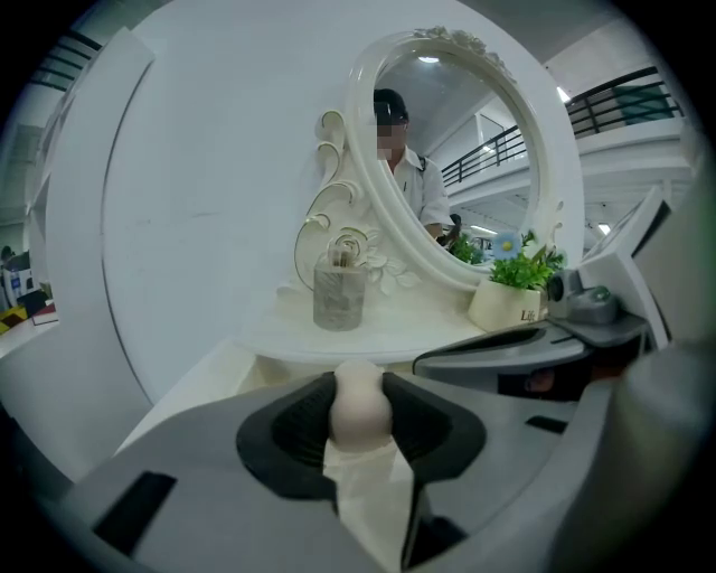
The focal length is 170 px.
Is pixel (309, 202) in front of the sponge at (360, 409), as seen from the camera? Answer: No.
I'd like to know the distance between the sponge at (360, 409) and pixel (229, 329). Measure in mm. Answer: 381
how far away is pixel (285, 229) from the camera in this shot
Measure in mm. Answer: 268
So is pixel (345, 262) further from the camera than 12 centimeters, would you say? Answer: Yes.
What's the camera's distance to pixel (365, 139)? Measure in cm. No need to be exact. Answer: 22
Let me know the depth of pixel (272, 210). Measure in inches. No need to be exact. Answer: 10
